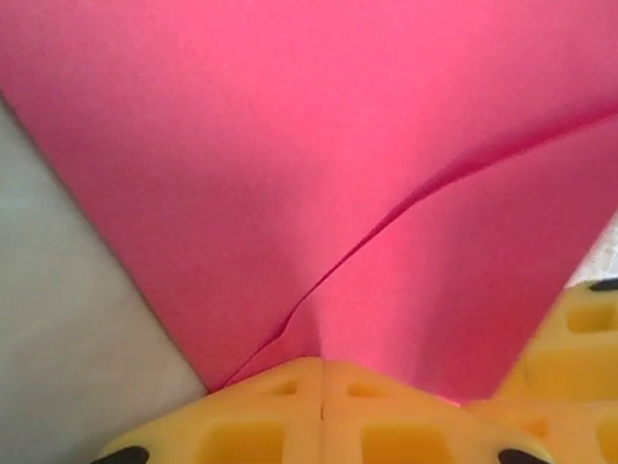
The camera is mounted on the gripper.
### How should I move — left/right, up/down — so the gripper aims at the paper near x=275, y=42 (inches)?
0.2 in left; 2.2 in up

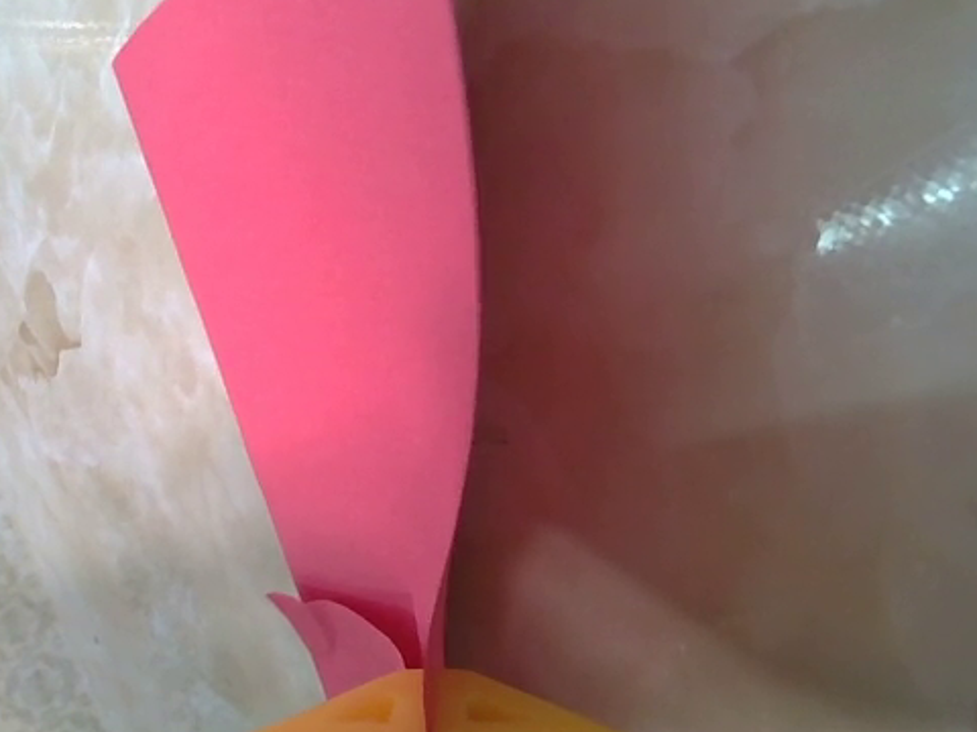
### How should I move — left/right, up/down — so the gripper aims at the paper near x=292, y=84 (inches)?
0.8 in left; 2.5 in up

